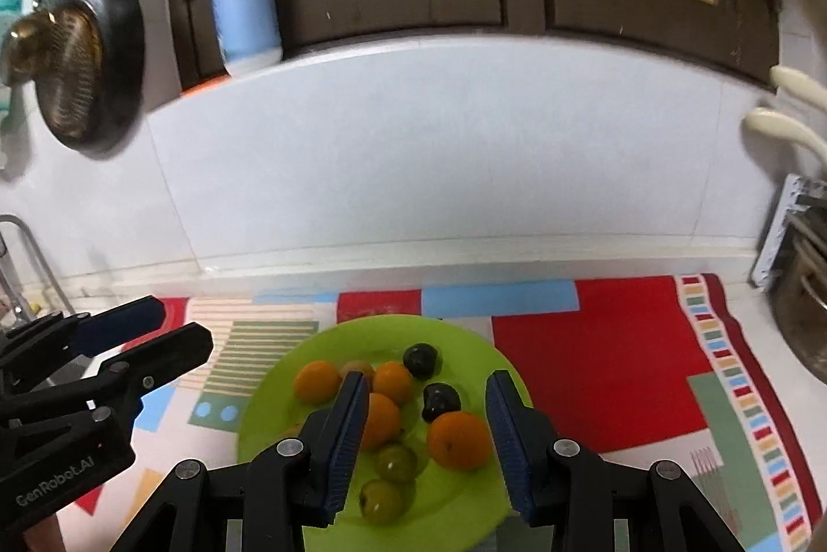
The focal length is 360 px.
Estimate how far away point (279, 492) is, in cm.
6.1
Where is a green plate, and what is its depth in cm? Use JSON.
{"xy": [455, 509], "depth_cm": 18.7}
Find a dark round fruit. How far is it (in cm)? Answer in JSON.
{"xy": [420, 357], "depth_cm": 27.0}
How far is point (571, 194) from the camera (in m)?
0.309
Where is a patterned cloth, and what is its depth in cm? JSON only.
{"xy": [645, 370], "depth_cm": 26.3}
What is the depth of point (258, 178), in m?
0.305
